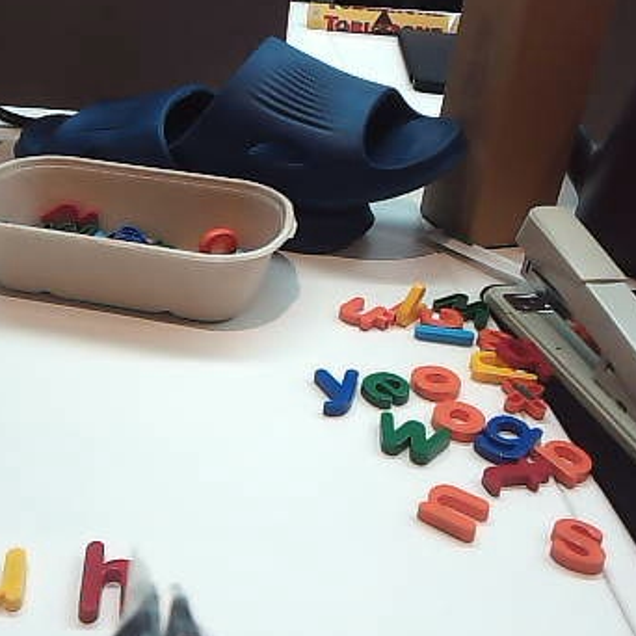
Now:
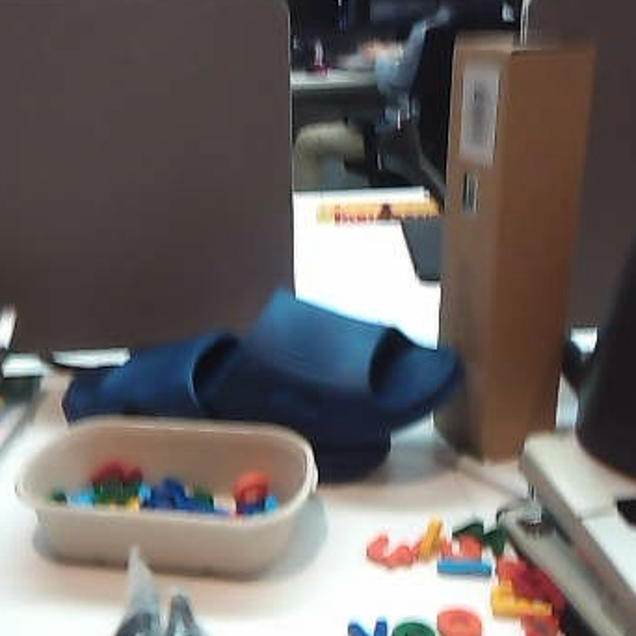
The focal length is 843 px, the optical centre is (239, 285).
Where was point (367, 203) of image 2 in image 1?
[363, 10]
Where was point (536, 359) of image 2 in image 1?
[547, 137]
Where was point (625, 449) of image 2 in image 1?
[625, 244]
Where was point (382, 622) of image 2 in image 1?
[352, 371]
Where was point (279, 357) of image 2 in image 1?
[265, 102]
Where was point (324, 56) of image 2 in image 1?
out of view
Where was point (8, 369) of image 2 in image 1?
out of view
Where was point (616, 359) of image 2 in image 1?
[633, 142]
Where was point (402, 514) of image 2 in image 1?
[380, 283]
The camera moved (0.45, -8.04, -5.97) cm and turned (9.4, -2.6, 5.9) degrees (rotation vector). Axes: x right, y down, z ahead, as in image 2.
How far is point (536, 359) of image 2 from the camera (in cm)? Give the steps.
Match in image 1: (547, 137)
Lens distortion: small
Without the rotation = (547, 137) rotated by (-9.4, 2.6, -5.9) degrees = (575, 243)
Disparity in y = 243 - 359 = -116 px
Pixels from centre = 243 - 285 = -42 px
Depth = (focal length * move down - pixels from centre * move ahead) / disparity = (843 * (-8.04) - (-42) * (-5.97)) / (-116) = (-6777.72 - 250.74) / (-116) = -7028.46 / (-116) = 60.6 cm
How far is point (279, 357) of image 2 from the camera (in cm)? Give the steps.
Match in image 1: (265, 102)
Lens distortion: small
Without the rotation = (265, 102) rotated by (-9.4, 2.6, -5.9) degrees = (291, 239)
Disparity in y = 239 - 357 = -118 px
Pixels from centre = 239 - 285 = -46 px
Depth = (focal length * move down - pixels from centre * move ahead) / disparity = (843 * (-8.04) - (-46) * (-5.97)) / (-118) = (-6777.72 - 274.62) / (-118) = -7052.34 / (-118) = 59.8 cm
